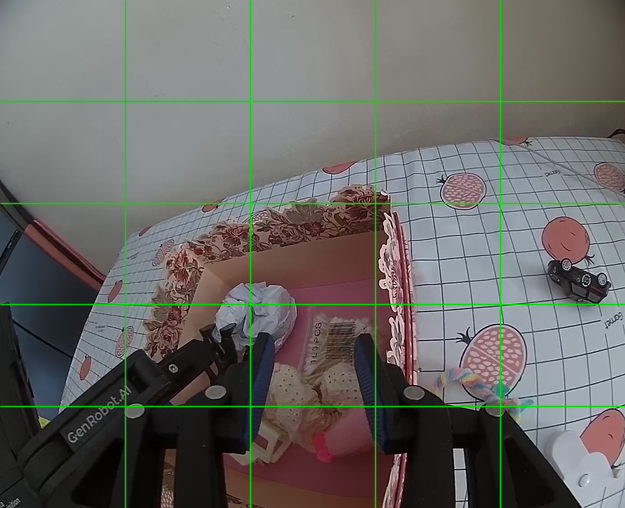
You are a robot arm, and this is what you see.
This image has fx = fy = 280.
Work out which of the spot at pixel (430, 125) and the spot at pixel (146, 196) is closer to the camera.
spot at pixel (430, 125)
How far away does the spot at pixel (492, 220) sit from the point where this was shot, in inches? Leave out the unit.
10.4
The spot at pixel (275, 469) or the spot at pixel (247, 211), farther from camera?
spot at pixel (247, 211)
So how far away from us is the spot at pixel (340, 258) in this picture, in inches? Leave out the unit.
10.5
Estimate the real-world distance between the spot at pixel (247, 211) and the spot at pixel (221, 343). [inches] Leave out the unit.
11.4
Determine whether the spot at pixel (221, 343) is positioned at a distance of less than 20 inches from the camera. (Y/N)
Y
